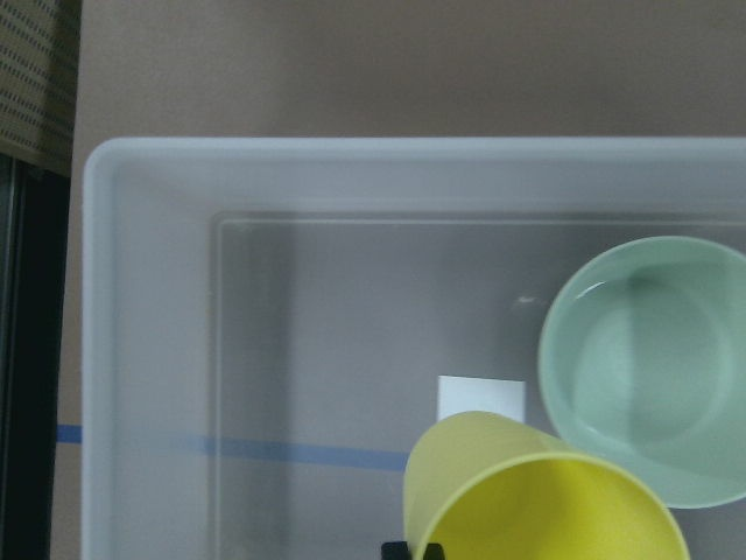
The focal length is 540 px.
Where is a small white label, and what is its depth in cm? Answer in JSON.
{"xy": [459, 393], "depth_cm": 28.8}
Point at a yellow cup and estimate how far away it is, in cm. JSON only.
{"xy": [529, 501], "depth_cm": 22.7}
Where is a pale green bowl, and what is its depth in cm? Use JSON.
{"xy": [644, 343], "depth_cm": 28.3}
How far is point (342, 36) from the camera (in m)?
0.300
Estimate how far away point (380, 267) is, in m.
0.294
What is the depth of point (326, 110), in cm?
29.9
